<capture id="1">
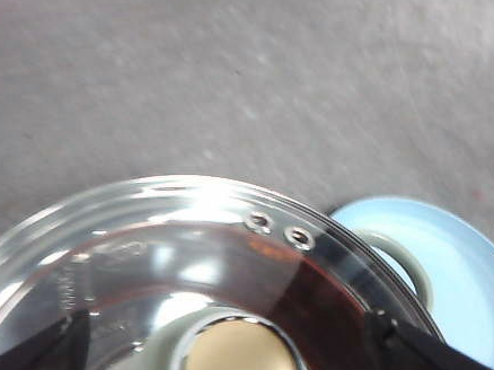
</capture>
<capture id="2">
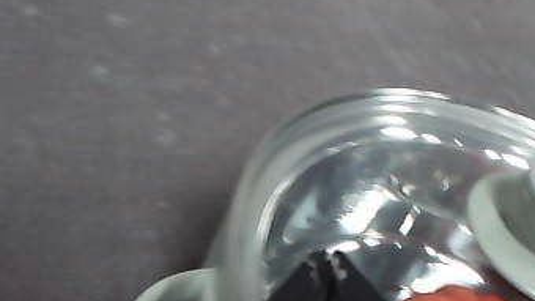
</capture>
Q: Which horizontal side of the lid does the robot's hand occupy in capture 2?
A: Left.
